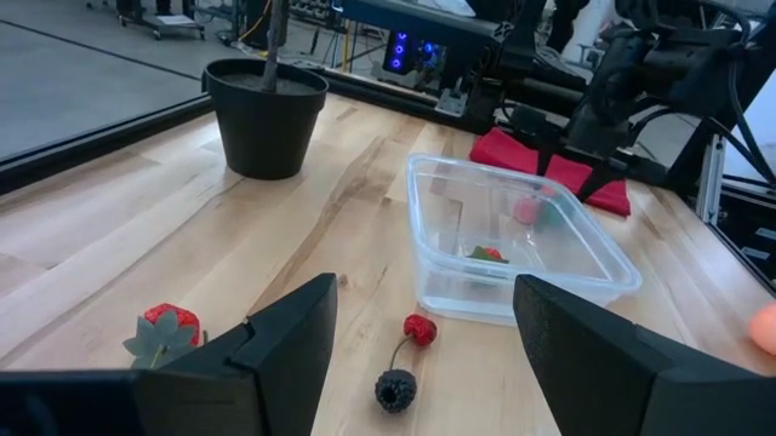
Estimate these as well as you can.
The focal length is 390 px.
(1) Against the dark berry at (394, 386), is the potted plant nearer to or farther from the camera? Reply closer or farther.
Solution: farther
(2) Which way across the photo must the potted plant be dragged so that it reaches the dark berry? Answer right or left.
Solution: right
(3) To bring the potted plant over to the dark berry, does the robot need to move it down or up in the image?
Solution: down
